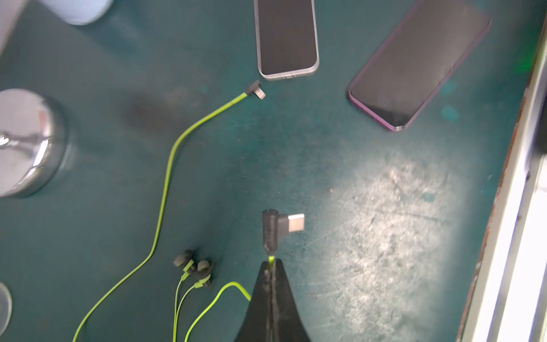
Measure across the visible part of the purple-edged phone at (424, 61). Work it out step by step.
Actual size ≈ 7.5 cm
Edges: (391, 34), (445, 79)
Apparent size = √((445 − 391)² + (79 − 34)²) = 70 px
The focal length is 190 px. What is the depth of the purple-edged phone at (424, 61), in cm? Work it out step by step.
Distance = focal length × actual size / apparent size = 190 × 7.5 / 70 = 20.4 cm
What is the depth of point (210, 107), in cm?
24.5
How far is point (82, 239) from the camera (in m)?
0.248
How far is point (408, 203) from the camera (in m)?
0.197
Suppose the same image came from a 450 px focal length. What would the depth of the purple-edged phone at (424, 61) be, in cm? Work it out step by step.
Distance = focal length × actual size / apparent size = 450 × 7.5 / 70 = 48.2 cm
